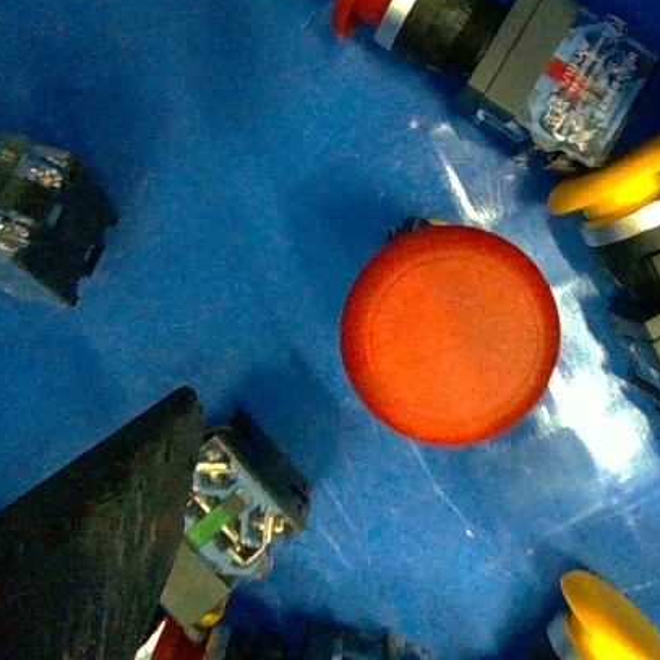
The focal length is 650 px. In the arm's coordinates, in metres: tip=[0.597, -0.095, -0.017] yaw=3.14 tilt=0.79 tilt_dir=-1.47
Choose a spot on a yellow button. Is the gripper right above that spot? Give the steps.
Yellow button: at (628, 187)
Going straight down, the gripper lands at: (463, 417)
Error right in the picture ≈ 0.038 m
Error up in the picture ≈ 0.054 m
Picture right, in the arm's axes = (cos(yaw), sin(yaw)) = (cos(3.14), sin(3.14)) = (-1.000, 0.002)
Picture up, in the arm's axes = (-sin(yaw), cos(yaw)) = (-0.002, -1.000)
Move = error right × picture right + error up × picture up = 0.038 × (-1.000, 0.002) + 0.054 × (-0.002, -1.000) = (-0.038, -0.054) m
Target = tip + move = (0.597, -0.095) + (-0.038, -0.054) = (0.559, -0.149) m
Distance to move = √((-0.038)² + (-0.054)²) = 0.066 m
Lined up (within 0.02 m)? 0.066 ≥ 0.02, so no
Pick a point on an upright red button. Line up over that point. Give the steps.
Upright red button: at (450, 331)
Going straight down, the gripper lands at: (463, 417)
Error right in the picture ≈ -0.002 m
Error up in the picture ≈ 0.014 m
Picture right, in the arm's axes = (cos(yaw), sin(yaw)) = (cos(3.14), sin(3.14)) = (-1.000, 0.002)
Picture up, in the arm's axes = (-sin(yaw), cos(yaw)) = (-0.002, -1.000)
Move = error right × picture right + error up × picture up = -0.002 × (-1.000, 0.002) + 0.014 × (-0.002, -1.000) = (0.002, -0.014) m
Target = tip + move = (0.597, -0.095) + (0.002, -0.014) = (0.599, -0.109) m
Distance to move = √(0.002² + (-0.014)²) = 0.014 m
Lined up before moving (within 0.02 m)? 0.014 < 0.02, so yes
